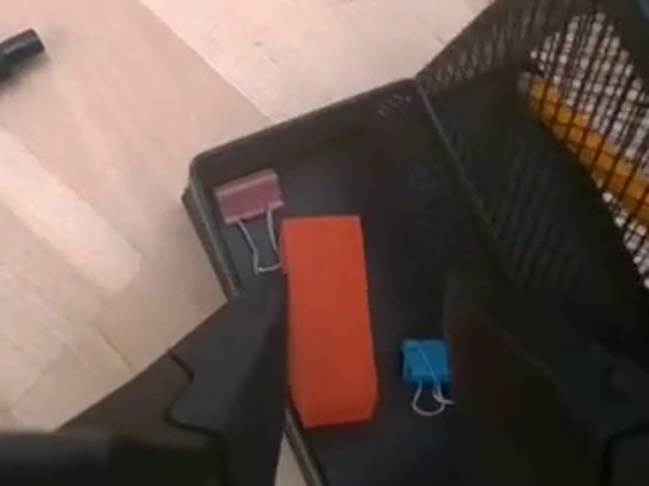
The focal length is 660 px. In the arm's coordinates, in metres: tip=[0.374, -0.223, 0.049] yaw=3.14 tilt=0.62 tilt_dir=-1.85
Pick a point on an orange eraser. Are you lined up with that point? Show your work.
Orange eraser: at (330, 318)
Spot straight below the gripper: (308, 320)
Gap right in the picture: about 0.006 m
Gap up in the picture: about 0.001 m
Picture right, in the arm's axes = (cos(yaw), sin(yaw)) = (cos(3.14), sin(3.14)) = (-1.000, 0.002)
Picture up, in the arm's axes = (-sin(yaw), cos(yaw)) = (-0.002, -1.000)
Move = gap right * picture right + gap up * picture up = 0.006 * (-1.000, 0.002) + 0.001 * (-0.002, -1.000) = (-0.006, -0.001) m
Target = tip + move = (0.374, -0.223) + (-0.006, -0.001) = (0.368, -0.224) m
Length of the move = sqrt((-0.006)^2 + (-0.001)^2) = 0.006 m
Lined up (within 0.02 m)? 0.006 < 0.02, so yes
